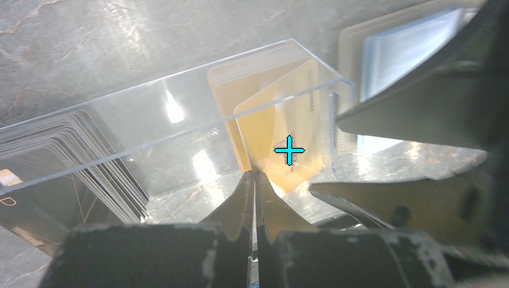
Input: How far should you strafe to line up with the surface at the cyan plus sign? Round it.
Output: I need to move sideways to line up with the surface at the cyan plus sign, and the move is 2 centimetres right.
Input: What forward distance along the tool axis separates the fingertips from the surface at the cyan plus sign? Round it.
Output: The fingertips would draw level with the surface at the cyan plus sign after a forward move of 1 centimetre.
